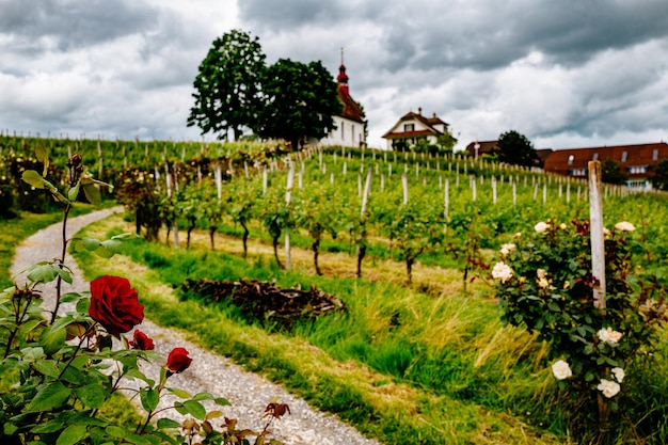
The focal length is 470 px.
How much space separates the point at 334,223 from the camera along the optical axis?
907 cm

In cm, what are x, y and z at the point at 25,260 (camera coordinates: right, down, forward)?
(-538, 67, 821)

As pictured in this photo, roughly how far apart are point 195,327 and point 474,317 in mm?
3095

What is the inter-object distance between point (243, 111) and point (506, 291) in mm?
38467

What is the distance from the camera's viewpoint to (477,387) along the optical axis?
404cm

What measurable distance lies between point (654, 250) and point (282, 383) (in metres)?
8.45

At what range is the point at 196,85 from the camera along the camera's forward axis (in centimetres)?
4059

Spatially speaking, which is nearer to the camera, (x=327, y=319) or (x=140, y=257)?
(x=327, y=319)

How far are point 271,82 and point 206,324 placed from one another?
36049 millimetres

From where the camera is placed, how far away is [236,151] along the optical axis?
3075 centimetres

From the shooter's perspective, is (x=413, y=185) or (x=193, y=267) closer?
(x=193, y=267)

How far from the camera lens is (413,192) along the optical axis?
20.2 m

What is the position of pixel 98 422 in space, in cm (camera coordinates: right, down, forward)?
(-61, 52, 122)

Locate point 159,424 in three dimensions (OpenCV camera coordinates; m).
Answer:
(-0.50, 0.58, 1.36)

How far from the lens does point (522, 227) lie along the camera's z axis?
12523mm

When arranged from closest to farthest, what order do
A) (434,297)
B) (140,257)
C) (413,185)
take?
1. (434,297)
2. (140,257)
3. (413,185)

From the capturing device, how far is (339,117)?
4831 cm

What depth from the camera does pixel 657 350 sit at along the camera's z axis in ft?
11.6

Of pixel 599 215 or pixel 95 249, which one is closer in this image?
pixel 95 249

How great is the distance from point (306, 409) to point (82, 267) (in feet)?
19.0

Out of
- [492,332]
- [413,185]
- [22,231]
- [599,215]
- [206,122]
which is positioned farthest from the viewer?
[206,122]

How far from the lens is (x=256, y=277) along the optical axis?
7.12 meters

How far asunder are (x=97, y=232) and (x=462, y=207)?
1059cm
